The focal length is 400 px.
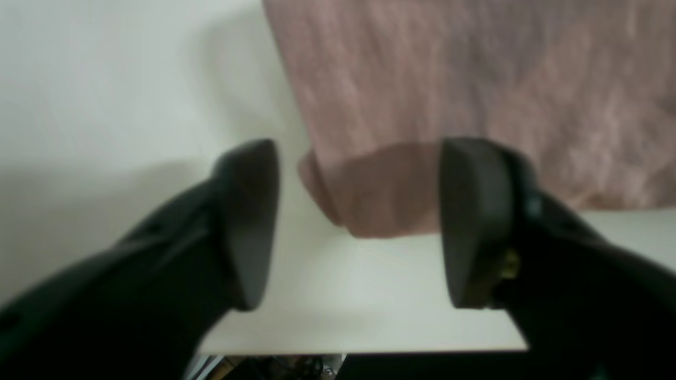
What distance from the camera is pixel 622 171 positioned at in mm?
127

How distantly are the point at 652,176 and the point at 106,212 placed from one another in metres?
0.24

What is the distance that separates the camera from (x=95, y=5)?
18.1cm

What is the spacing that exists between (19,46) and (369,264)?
19.6cm

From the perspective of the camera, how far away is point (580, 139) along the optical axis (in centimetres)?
12.8

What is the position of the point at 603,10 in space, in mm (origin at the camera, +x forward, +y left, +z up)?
(119, -84, 57)

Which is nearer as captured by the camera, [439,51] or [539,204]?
[539,204]

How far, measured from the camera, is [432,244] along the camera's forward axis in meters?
0.16

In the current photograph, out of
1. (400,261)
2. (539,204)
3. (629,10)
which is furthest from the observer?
(400,261)

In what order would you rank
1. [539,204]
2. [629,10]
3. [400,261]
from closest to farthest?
[539,204] → [629,10] → [400,261]

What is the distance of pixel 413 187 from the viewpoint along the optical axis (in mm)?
148

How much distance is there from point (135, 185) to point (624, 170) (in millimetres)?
210

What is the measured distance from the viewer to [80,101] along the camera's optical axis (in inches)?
7.82

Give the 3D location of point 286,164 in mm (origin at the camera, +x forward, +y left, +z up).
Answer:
(180, 23, 11)

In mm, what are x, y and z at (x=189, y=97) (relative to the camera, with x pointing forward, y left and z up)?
(180, 65, 41)

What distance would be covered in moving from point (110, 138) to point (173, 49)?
5.8 cm

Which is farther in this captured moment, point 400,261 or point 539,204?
point 400,261

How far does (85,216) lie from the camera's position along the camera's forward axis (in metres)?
0.22

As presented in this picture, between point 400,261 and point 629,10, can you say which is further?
point 400,261

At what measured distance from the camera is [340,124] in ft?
0.48

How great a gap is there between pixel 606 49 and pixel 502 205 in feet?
0.28

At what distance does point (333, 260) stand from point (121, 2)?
0.14m

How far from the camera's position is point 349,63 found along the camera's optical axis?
5.52 inches
